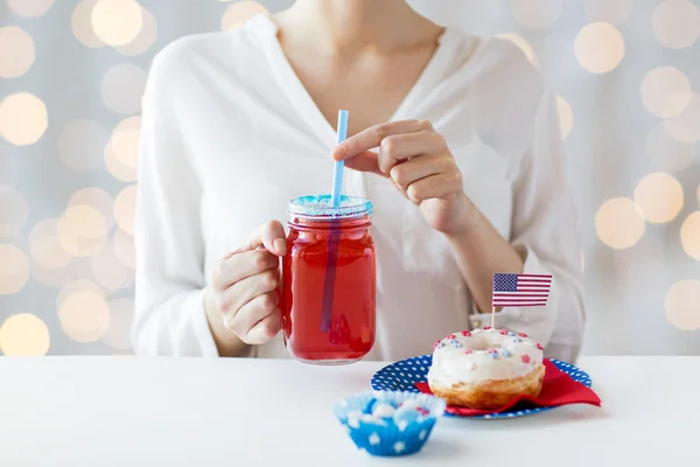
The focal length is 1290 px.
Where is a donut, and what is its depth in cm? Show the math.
Position in the image: (485, 368)
Opposite edges: (428, 373), (541, 363)
Apparent size = √((541 - 428)² + (373 - 363)²) = 113 px
Actual size ≈ 8.7 cm
Depth = focal length · actual size / apparent size = 1290 · 8.7 / 113 = 99.3 cm
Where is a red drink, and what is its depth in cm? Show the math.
Position in the image: (329, 281)
Opposite edges: (328, 197), (328, 363)
Apparent size = 363 - 197 = 166 px
Actual size ≈ 13.3 cm
Depth = focal length · actual size / apparent size = 1290 · 13.3 / 166 = 103.4 cm
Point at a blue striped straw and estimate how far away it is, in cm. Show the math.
Position in the image: (333, 234)
Opposite edges: (326, 332), (344, 110)
Apparent size = √((344 - 326)² + (332 - 110)²) = 223 px
Actual size ≈ 17.8 cm
Depth = focal length · actual size / apparent size = 1290 · 17.8 / 223 = 103.0 cm
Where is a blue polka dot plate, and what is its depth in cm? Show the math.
Position in the image: (419, 374)
Opposite edges: (372, 376), (589, 385)
Apparent size = √((589 - 372)² + (385 - 376)²) = 217 px
Actual size ≈ 17.9 cm
Depth = focal length · actual size / apparent size = 1290 · 17.9 / 217 = 106.4 cm
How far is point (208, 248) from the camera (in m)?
1.33
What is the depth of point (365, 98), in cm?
134.5
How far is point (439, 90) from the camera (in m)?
1.35
